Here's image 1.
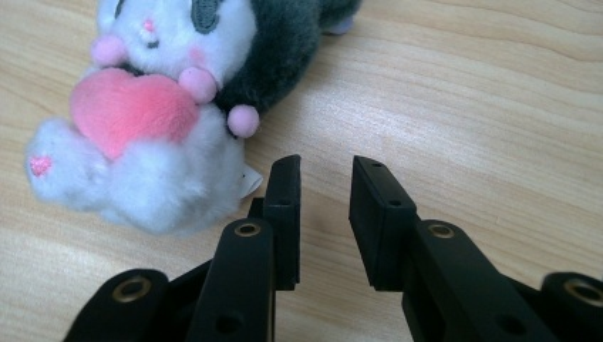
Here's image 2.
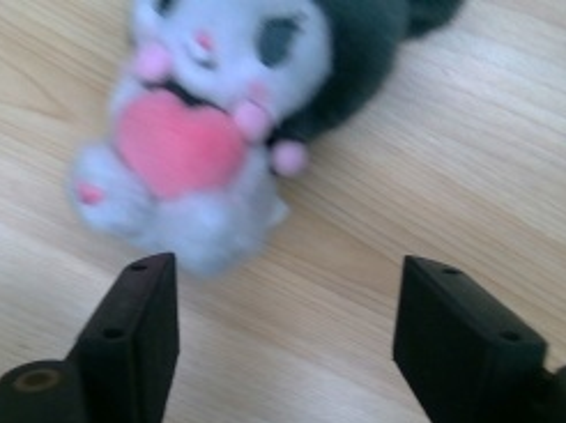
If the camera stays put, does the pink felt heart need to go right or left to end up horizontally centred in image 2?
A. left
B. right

B

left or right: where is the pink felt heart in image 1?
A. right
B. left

B

